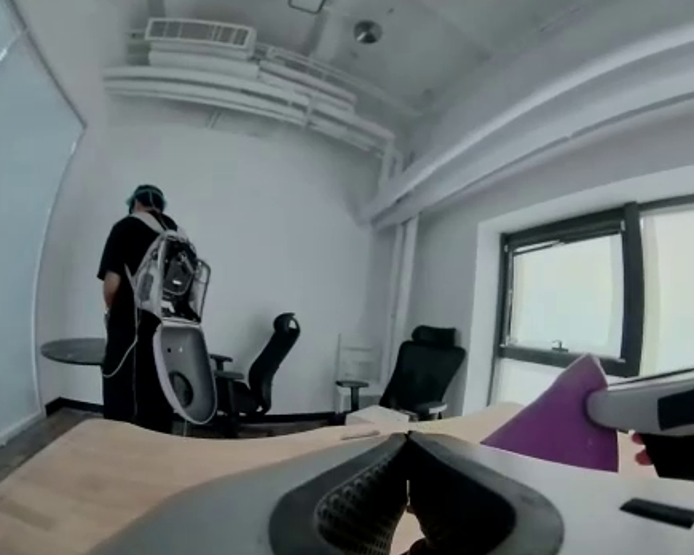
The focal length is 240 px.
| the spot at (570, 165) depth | 92 cm. |
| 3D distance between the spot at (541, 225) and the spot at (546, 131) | 71 cm. |
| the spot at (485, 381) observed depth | 138 cm. |
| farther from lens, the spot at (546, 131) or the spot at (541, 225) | The spot at (541, 225). |
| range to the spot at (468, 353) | 139 cm. |
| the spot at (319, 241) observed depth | 228 cm. |
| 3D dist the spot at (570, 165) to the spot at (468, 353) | 130 cm. |
